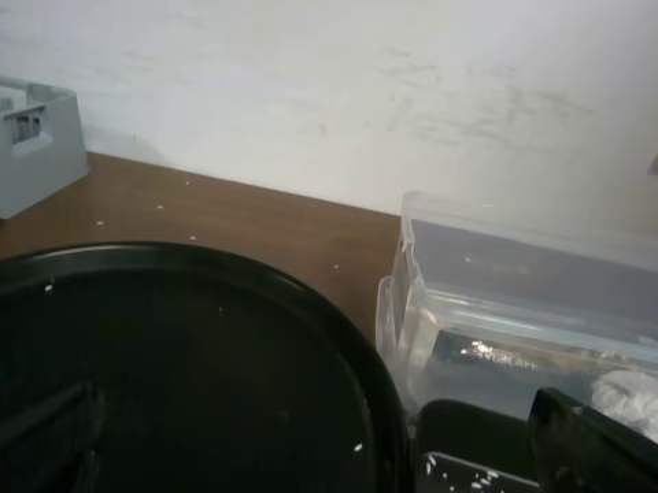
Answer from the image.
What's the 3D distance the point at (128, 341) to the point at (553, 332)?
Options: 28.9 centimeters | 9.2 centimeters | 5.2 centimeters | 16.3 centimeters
28.9 centimeters
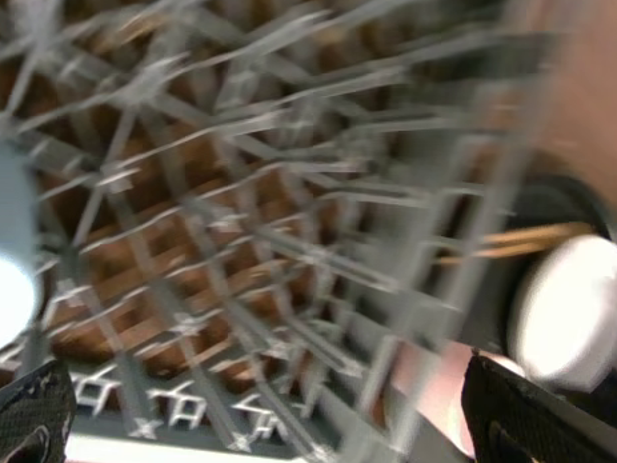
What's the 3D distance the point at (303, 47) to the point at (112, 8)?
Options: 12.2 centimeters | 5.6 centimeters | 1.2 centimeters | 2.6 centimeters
12.2 centimeters
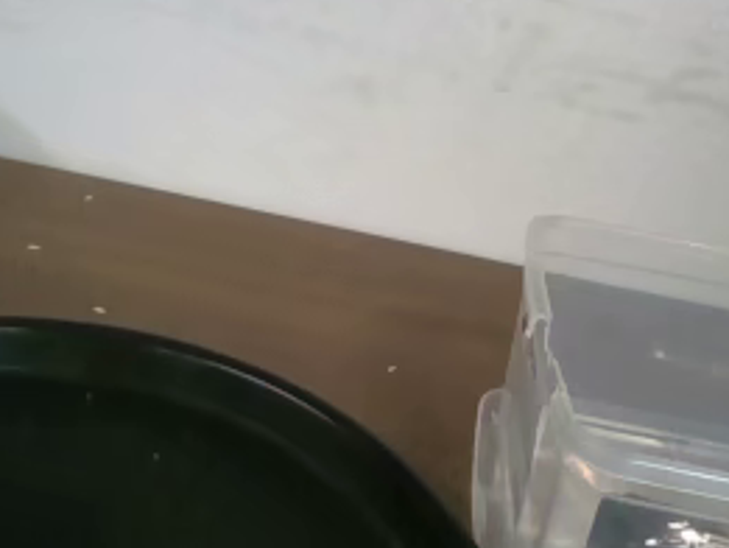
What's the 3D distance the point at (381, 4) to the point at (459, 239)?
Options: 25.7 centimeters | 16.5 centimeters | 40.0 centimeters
16.5 centimeters
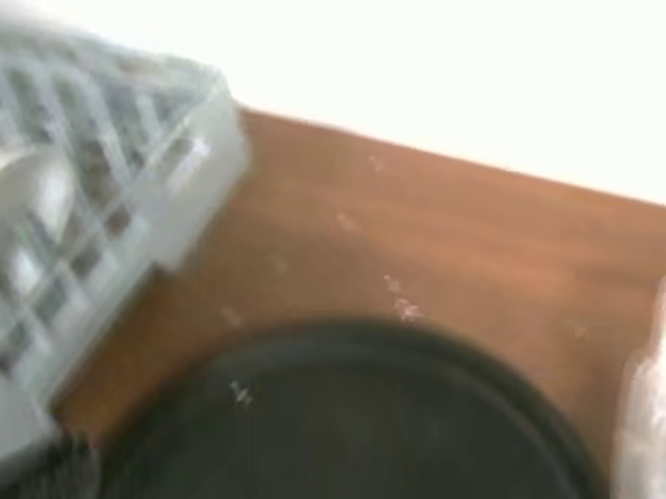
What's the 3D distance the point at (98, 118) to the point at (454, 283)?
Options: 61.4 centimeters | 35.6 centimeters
35.6 centimeters
